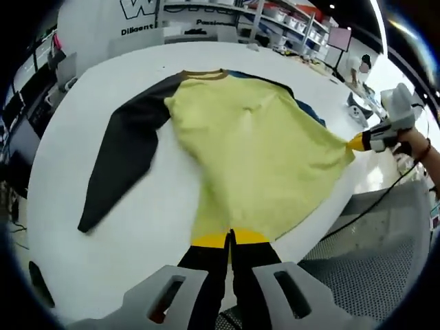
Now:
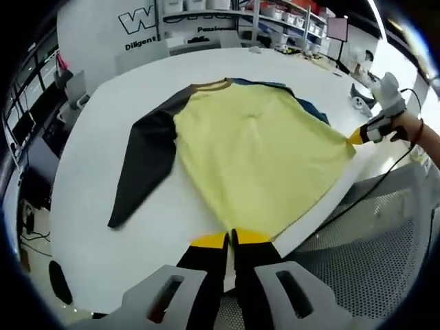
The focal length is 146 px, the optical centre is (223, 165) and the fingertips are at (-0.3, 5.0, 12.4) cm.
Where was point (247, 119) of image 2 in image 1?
[243, 112]
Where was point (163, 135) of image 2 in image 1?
[147, 122]
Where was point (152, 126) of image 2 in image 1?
[135, 112]
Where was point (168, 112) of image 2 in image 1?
[157, 96]
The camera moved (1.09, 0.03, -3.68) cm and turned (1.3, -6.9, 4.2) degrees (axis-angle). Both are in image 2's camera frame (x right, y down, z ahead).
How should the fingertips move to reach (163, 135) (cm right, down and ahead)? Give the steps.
Same point in image 1: (147, 122)
Lens distortion: too large to triangulate
Depth ≈ 26.5 cm
Right of the camera ≈ -11.6 cm
Down from the camera ≈ -5.8 cm
Offset = (right, down, depth) - fingertips = (-11.6, -5.8, 26.5) - (-0.3, 5.0, 12.4) = (-11.3, -10.8, 14.1) cm
Would closing now pinch that exact spot? no
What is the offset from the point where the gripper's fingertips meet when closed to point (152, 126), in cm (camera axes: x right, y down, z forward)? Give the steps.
Same point in image 1: (135, 112)
Lens distortion: too large to triangulate
Depth ≈ 28.1 cm
Right of the camera ≈ -15.3 cm
Down from the camera ≈ -8.2 cm
Offset = (right, down, depth) - fingertips = (-15.3, -8.2, 28.1) - (-0.3, 5.0, 12.4) = (-15.0, -13.2, 15.7) cm
Would closing now pinch that exact spot? no
